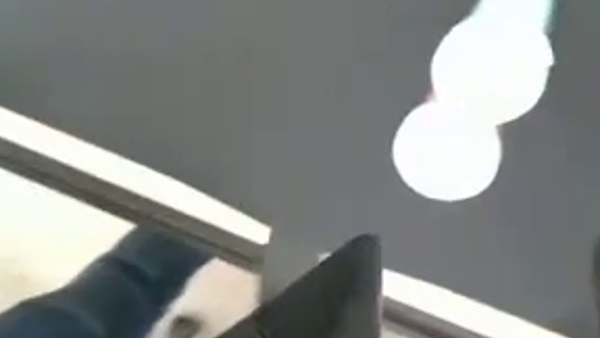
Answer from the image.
1. Depth of the white-capped bottle near (x=478, y=97) from the viewer in cm? Don't use digits.
sixteen centimetres
2. What's the range from the camera to the point at (x=376, y=99) in cm? Don't use digits.
twenty-five centimetres
3. the depth at the point at (x=507, y=268) in cm? Don't use digits.
twenty-six centimetres
4. How far is the point at (x=257, y=76) from where the picture was taken in cm? Don't use digits.
twenty-six centimetres
5. What's the distance from my viewpoint to the point at (x=67, y=197) in cm? Don't use digits.
thirty-four centimetres
6. how far away is the point at (x=432, y=140) from the camera in this shot
(Unit: cm) Don't use digits.
eighteen centimetres
7. Report the point-to-point distance between the white-capped bottle near (x=478, y=97) and the point at (x=376, y=99). (Unit: cm) Don't use digits.
nine centimetres
8. Give me the depth of the point at (x=384, y=192). (Unit: cm) Don't use digits.
twenty-seven centimetres
